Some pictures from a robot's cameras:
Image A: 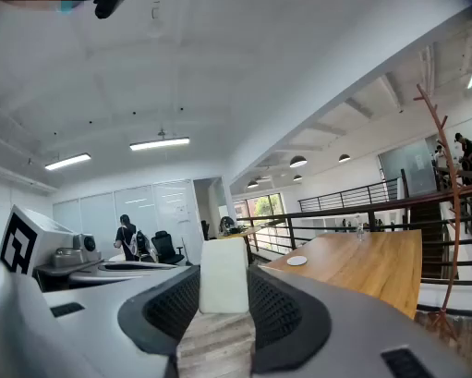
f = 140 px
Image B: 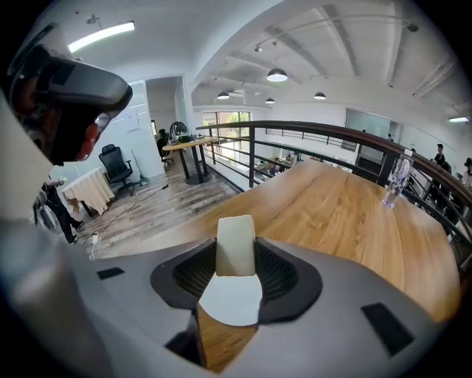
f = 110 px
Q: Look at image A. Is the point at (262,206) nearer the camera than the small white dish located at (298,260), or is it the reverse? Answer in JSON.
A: {"answer": "small white dish located at (298,260)"}
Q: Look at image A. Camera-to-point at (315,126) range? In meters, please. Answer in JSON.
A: {"answer_m": 4.37}
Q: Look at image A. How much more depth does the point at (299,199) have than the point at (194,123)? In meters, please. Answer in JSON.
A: {"answer_m": 5.21}
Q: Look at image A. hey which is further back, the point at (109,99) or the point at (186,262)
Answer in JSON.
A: {"answer": "point at (186,262)"}
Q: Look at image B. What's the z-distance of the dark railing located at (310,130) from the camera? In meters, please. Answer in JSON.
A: {"answer_m": 0.62}
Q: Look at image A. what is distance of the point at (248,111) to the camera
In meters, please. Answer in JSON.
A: {"answer_m": 2.42}
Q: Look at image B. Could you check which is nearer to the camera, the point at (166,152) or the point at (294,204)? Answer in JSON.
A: {"answer": "point at (294,204)"}
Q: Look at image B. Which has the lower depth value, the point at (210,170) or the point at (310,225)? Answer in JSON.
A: {"answer": "point at (310,225)"}
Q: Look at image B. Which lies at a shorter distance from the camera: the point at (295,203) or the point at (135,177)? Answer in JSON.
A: {"answer": "point at (295,203)"}
